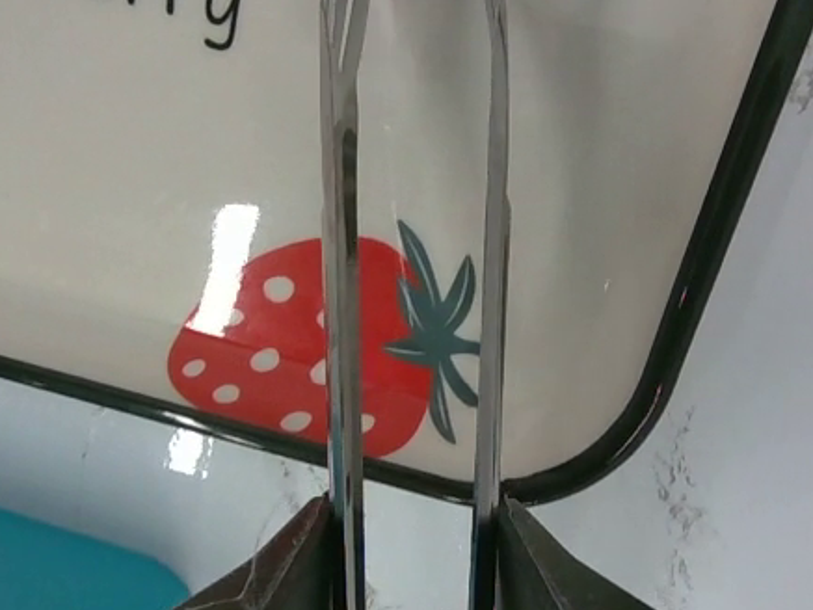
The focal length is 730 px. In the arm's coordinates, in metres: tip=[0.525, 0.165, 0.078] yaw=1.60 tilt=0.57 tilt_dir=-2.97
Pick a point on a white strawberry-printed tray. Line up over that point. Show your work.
White strawberry-printed tray: at (77, 188)
Spot straight below the gripper: (431, 437)
Offset right in the image: about -0.094 m
Offset up in the image: about 0.066 m
Image right, in the arm's axes = (cos(yaw), sin(yaw)) = (cos(1.60), sin(1.60)) = (-0.029, 1.000)
Image up, in the arm's axes = (-sin(yaw), cos(yaw)) = (-1.000, -0.029)
Move = offset right * image right + offset up * image up = -0.094 * (-0.029, 1.000) + 0.066 * (-1.000, -0.029) = (-0.063, -0.096) m
New position = tip + move = (0.525, 0.165) + (-0.063, -0.096) = (0.462, 0.069) m
Length of the move = sqrt((-0.063)^2 + (-0.096)^2) = 0.115 m
Lined up before the move (within 0.02 m)? 0.115 >= 0.02, so no
